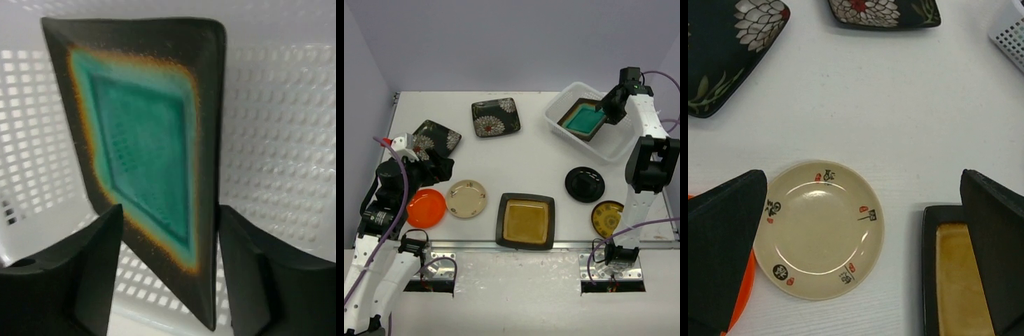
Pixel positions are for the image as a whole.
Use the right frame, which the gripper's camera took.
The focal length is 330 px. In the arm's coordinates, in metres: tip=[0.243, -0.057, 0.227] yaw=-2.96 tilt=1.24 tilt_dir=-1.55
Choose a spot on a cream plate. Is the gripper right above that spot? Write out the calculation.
Cream plate: at (818, 228)
Going straight down, the gripper lands at: (782, 219)
Error right in the picture ~ 0.042 m
Error up in the picture ~ -0.009 m
Picture right, in the arm's axes = (cos(yaw), sin(yaw)) = (cos(-2.96), sin(-2.96)) = (-0.984, -0.181)
Picture up, in the arm's axes = (-sin(yaw), cos(yaw)) = (0.181, -0.984)
Move = error right * picture right + error up * picture up = 0.042 * (-0.984, -0.181) + (-0.009) * (0.181, -0.984) = (-0.043, 0.001) m
Goal = tip + move = (0.243, -0.057) + (-0.043, 0.001) = (0.200, -0.056) m
Distance to move = sqrt((-0.043)**2 + 0.001**2) = 0.043 m
Lined up (within 0.02 m)? 0.043 >= 0.02, so no
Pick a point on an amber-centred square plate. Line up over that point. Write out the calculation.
Amber-centred square plate: at (956, 274)
Going straight down, the gripper lands at: (782, 219)
Error right in the picture ~ 0.229 m
Error up in the picture ~ -0.064 m
Picture right, in the arm's axes = (cos(yaw), sin(yaw)) = (cos(-2.96), sin(-2.96)) = (-0.984, -0.181)
Picture up, in the arm's axes = (-sin(yaw), cos(yaw)) = (0.181, -0.984)
Move = error right * picture right + error up * picture up = 0.229 * (-0.984, -0.181) + (-0.064) * (0.181, -0.984) = (-0.237, 0.022) m
Goal = tip + move = (0.243, -0.057) + (-0.237, 0.022) = (0.006, -0.035) m
Distance to move = sqrt((-0.237)**2 + 0.022**2) = 0.238 m
Lined up already (within 0.02 m)? 0.238 >= 0.02, so no
